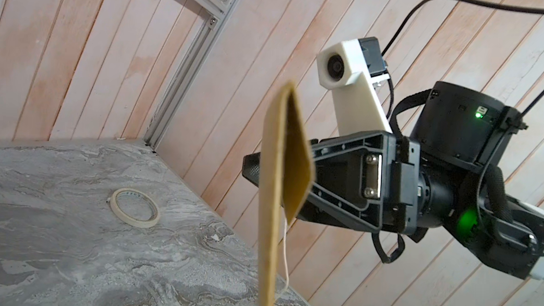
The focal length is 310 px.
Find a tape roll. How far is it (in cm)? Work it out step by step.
Position in the image: (143, 223)
Opposite edges: (111, 196), (158, 219)
Size in pixels = sqrt((158 - 111)^2 + (219 - 196)^2) = 52 px
True size ≈ 9.2 cm
Distance = focal length * true size / size in pixels = 310 * 9.2 / 52 = 54.8 cm
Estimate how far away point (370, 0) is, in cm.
67.8
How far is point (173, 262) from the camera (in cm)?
52.8
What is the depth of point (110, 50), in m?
0.61
